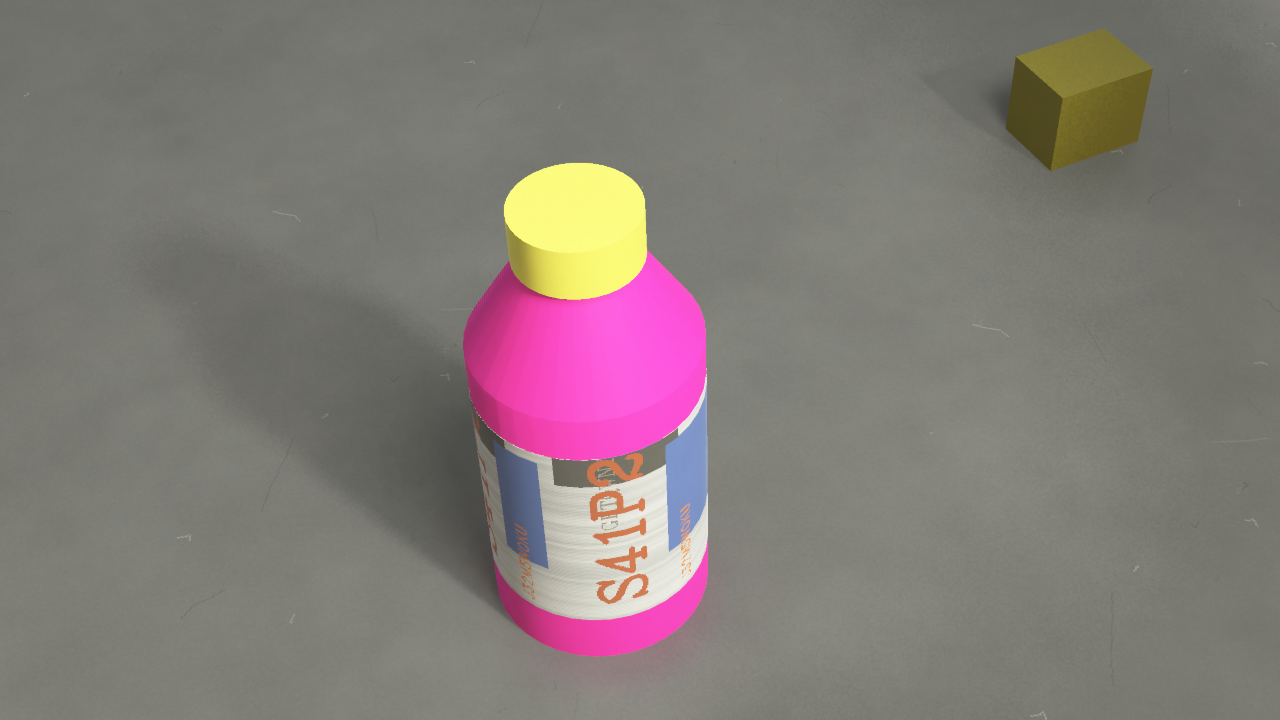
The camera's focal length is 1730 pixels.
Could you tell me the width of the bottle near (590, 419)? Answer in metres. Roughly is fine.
0.05 m

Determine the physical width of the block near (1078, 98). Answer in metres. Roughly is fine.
0.05 m

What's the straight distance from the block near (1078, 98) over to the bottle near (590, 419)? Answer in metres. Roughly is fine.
0.25 m

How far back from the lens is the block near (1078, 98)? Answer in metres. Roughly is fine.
0.55 m

